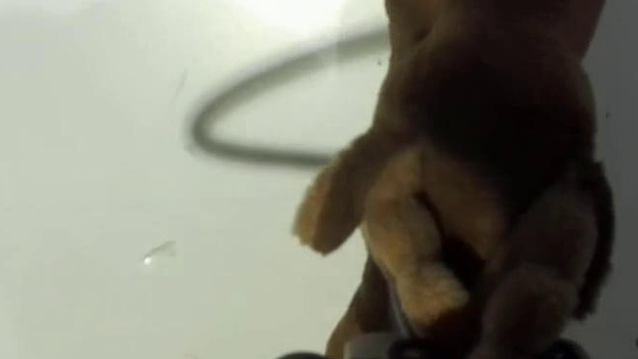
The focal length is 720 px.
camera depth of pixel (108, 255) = 0.250 metres
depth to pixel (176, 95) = 0.225 metres
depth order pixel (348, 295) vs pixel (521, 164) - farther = pixel (348, 295)
